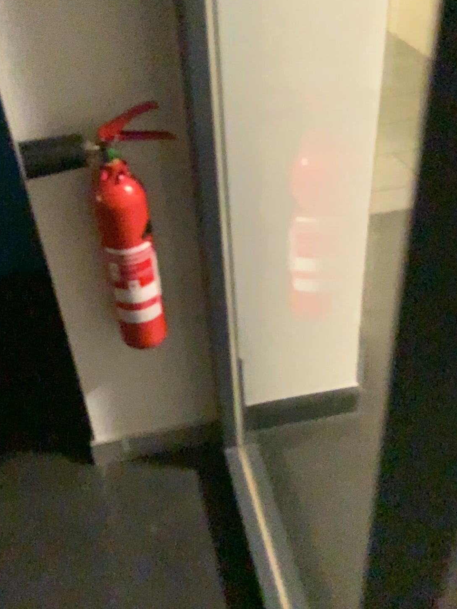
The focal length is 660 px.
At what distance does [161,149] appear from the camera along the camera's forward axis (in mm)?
1231

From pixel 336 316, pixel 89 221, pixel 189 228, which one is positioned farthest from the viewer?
pixel 336 316

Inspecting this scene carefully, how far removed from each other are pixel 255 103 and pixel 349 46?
198mm

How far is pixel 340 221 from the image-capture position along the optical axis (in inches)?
57.0

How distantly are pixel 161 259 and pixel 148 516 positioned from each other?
0.64 m

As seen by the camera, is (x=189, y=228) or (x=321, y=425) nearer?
(x=189, y=228)

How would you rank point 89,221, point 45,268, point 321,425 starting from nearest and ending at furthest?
1. point 89,221
2. point 45,268
3. point 321,425

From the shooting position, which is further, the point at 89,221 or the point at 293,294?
the point at 293,294

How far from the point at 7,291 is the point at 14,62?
4.52ft

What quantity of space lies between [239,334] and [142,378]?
276 millimetres

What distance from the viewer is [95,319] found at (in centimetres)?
144

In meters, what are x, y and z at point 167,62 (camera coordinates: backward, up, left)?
(-1.13, 0.43, 0.11)

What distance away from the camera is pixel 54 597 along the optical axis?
4.73ft

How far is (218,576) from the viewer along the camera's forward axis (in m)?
1.48

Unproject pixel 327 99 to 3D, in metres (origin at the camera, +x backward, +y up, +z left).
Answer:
(-1.26, 0.40, -0.19)

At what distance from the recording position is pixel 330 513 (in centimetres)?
156

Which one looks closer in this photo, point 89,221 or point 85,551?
point 89,221

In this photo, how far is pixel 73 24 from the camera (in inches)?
41.4

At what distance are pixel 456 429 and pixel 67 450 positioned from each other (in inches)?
60.8

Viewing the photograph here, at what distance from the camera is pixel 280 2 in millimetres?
1117

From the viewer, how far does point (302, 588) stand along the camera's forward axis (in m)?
1.38

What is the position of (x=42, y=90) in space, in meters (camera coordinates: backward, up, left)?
(-1.11, 0.37, 0.32)

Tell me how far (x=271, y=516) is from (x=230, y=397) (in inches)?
11.1
